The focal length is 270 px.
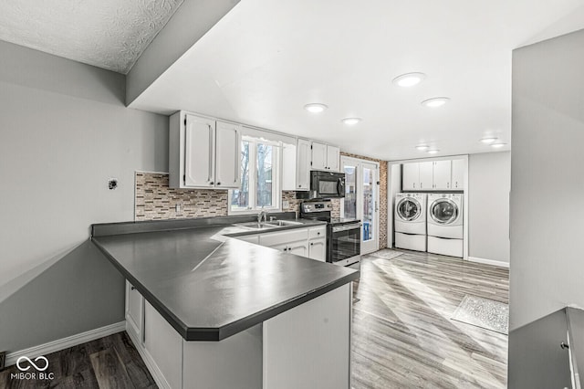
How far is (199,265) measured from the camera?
1514 mm

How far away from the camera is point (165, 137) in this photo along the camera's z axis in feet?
9.66

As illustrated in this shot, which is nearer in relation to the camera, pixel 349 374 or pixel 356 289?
pixel 349 374

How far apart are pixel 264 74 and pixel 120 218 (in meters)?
1.94

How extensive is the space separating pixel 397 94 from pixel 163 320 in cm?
238

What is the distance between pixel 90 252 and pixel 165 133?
4.44ft

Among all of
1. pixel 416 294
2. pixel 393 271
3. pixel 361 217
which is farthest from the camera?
pixel 361 217

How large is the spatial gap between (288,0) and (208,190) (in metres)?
2.45

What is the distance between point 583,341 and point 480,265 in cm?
514

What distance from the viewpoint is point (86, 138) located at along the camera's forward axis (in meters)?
2.42

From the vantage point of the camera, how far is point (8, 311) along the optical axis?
6.89 feet

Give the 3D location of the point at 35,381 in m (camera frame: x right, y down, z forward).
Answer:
(-1.80, 1.31, 1.90)

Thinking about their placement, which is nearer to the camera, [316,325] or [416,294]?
[316,325]

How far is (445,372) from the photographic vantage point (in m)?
2.01

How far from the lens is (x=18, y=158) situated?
211 cm

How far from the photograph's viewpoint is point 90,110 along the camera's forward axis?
244 centimetres

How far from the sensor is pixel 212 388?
4.01 feet

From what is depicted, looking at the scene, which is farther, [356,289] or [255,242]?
[356,289]

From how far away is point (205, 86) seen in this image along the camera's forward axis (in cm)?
211

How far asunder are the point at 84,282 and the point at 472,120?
4233mm

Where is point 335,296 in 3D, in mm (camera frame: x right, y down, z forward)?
(216, 506, 1353)

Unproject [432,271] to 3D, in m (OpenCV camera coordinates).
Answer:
(2.43, 1.34, 4.73)

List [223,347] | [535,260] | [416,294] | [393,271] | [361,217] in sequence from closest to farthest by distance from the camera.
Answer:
[223,347], [535,260], [416,294], [393,271], [361,217]
